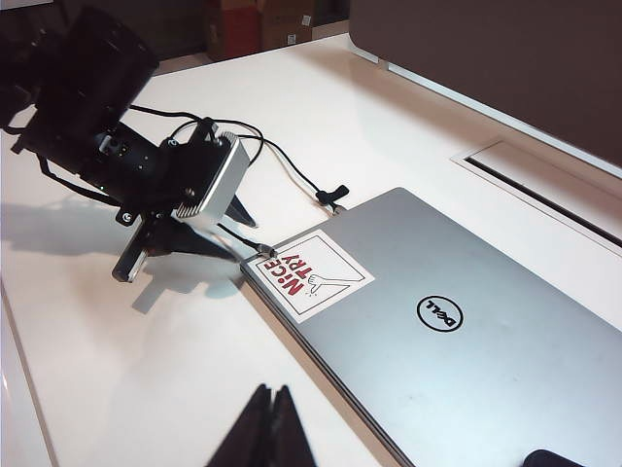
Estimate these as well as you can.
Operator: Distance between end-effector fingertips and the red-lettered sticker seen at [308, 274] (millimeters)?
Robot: approx. 331 millimetres
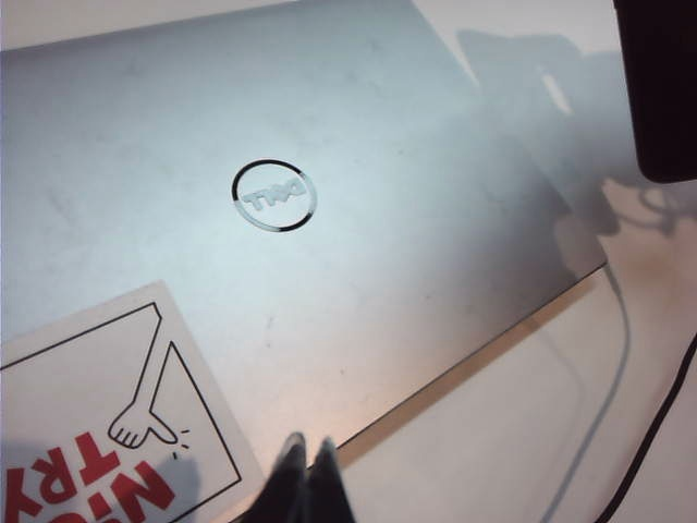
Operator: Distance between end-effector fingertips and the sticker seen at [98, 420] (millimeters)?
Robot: approx. 118 millimetres
